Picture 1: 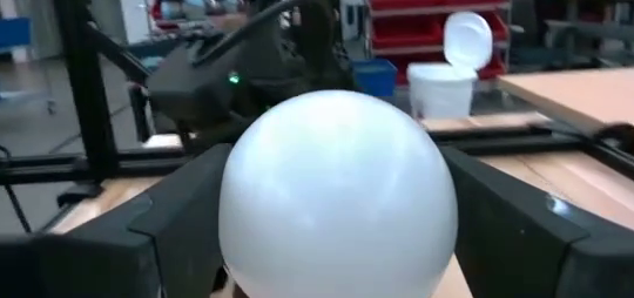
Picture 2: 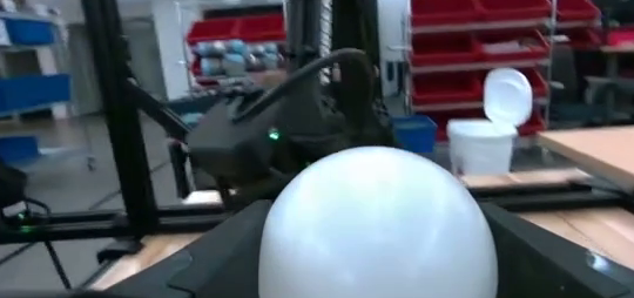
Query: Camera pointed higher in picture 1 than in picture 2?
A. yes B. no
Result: B. no
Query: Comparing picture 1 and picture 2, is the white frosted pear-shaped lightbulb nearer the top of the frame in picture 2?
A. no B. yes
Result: A. no
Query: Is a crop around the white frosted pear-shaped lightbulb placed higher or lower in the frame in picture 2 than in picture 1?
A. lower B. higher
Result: A. lower
